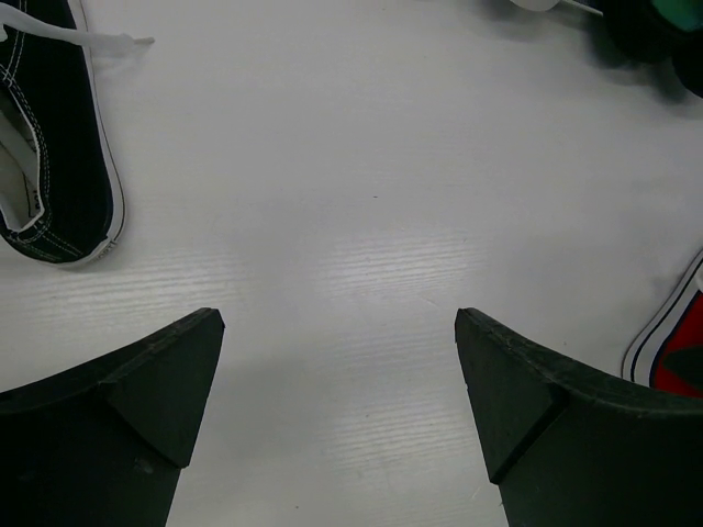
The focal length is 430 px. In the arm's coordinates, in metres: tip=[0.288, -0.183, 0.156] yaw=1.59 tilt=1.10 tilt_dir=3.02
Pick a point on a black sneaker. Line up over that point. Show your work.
Black sneaker: at (62, 202)
Going straight down, the gripper lands at: (287, 333)
Gap right in the image ≈ -0.121 m
Gap up in the image ≈ 0.060 m
Image right, in the arm's axes = (cos(yaw), sin(yaw)) = (cos(1.59), sin(1.59)) = (-0.019, 1.000)
Image up, in the arm's axes = (-sin(yaw), cos(yaw)) = (-1.000, -0.019)
Move = gap right × image right + gap up × image up = -0.121 × (-0.019, 1.000) + 0.060 × (-1.000, -0.019) = (-0.058, -0.122) m
Goal = tip + move = (0.288, -0.183) + (-0.058, -0.122) = (0.230, -0.305) m
Length of the move = √((-0.058)² + (-0.122)²) = 0.135 m
Lined up to begin with (within 0.02 m)? 0.135 ≥ 0.02, so no
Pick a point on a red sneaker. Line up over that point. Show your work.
Red sneaker: at (662, 359)
Going straight down, the gripper lands at: (287, 333)
Gap right in the image ≈ 0.282 m
Gap up in the image ≈ -0.020 m
Image right, in the arm's axes = (cos(yaw), sin(yaw)) = (cos(1.59), sin(1.59)) = (-0.019, 1.000)
Image up, in the arm's axes = (-sin(yaw), cos(yaw)) = (-1.000, -0.019)
Move = gap right × image right + gap up × image up = 0.282 × (-0.019, 1.000) + (-0.020) × (-1.000, -0.019) = (0.015, 0.282) m
Goal = tip + move = (0.288, -0.183) + (0.015, 0.282) = (0.303, 0.099) m
Length of the move = √(0.015² + 0.282²) = 0.282 m
Lined up to begin with (within 0.02 m)? 0.282 ≥ 0.02, so no
